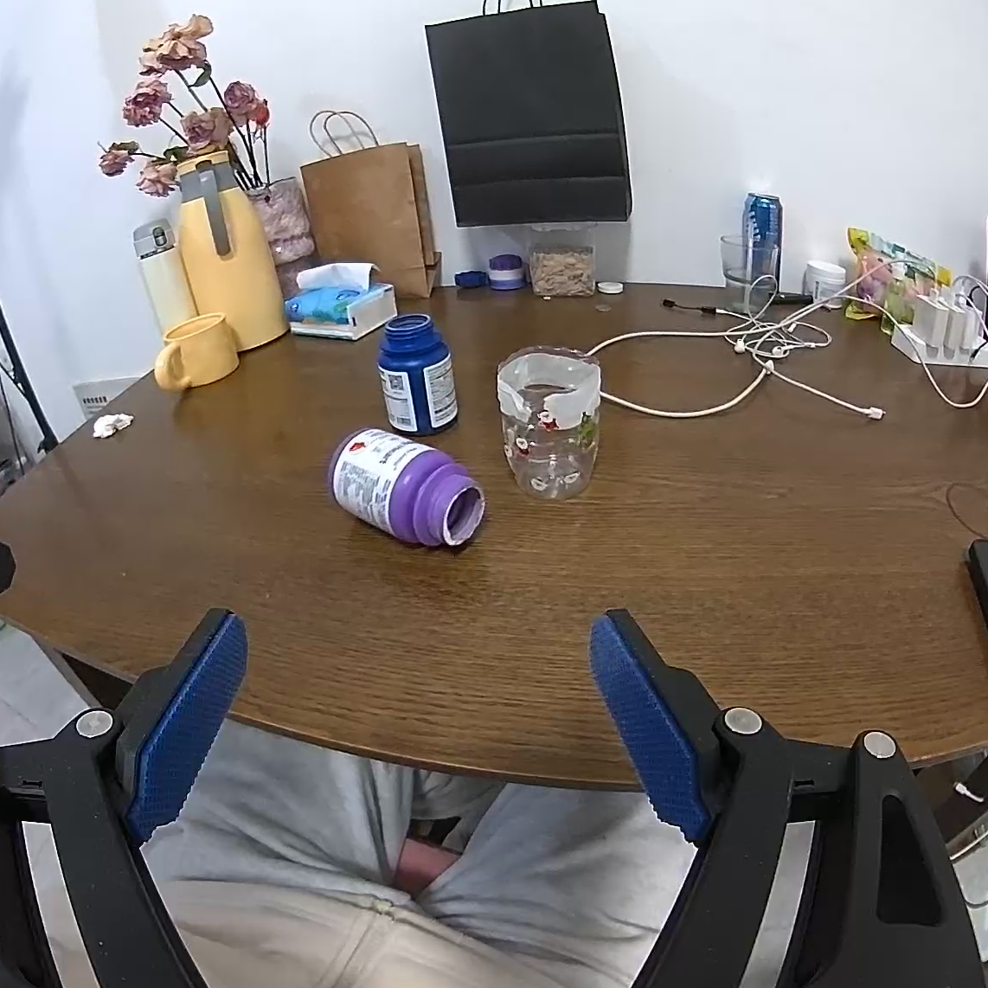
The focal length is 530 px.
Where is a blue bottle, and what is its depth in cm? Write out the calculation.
Location: (414, 373)
Endpoints: (380, 380), (451, 369)
Apparent span = √((451 - 380)² + (380 - 369)²) = 72 px
Physical span ≈ 6.1 cm
Depth = focal length × physical span / apparent span = 530 × 6.1 / 72 = 44.9 cm
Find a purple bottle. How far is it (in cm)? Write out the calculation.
Location: (400, 486)
Endpoints: (335, 450), (479, 525)
Apparent span = √((479 - 335)² + (525 - 450)²) = 162 px
Physical span ≈ 10.7 cm
Depth = focal length × physical span / apparent span = 530 × 10.7 / 162 = 35.0 cm
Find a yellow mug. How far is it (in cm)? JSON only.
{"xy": [198, 353], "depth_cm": 65.2}
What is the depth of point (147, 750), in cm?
6.6
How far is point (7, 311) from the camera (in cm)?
126.2
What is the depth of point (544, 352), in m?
0.370
